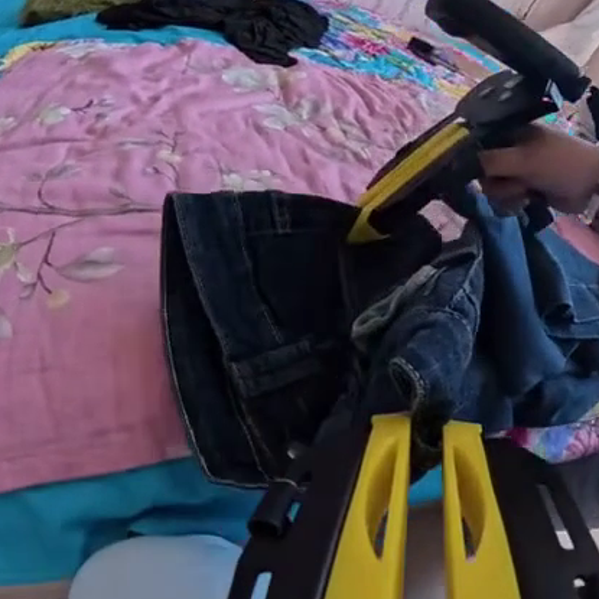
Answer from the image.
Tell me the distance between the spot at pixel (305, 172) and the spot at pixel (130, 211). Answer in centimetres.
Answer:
~25.9 centimetres.
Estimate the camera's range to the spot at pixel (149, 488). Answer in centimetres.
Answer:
~31.8 centimetres.
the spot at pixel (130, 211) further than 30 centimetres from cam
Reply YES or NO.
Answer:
YES.
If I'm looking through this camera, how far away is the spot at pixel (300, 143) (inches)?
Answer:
~27.4 inches.
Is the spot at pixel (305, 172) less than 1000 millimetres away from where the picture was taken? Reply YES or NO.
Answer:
YES.
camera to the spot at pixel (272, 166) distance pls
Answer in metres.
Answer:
~0.604 metres.
